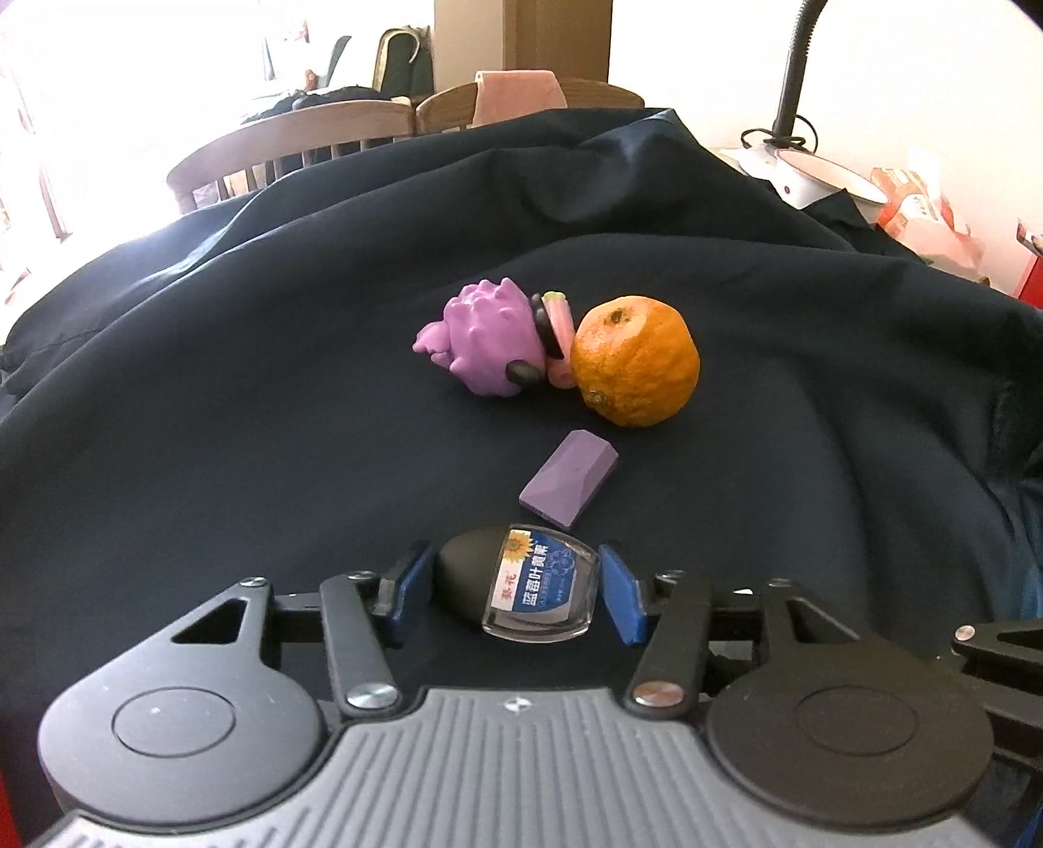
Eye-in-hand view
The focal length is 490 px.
Looking at the purple toy at <487, 340> and the cloth at <508, 95>, the camera sits closer to the purple toy.
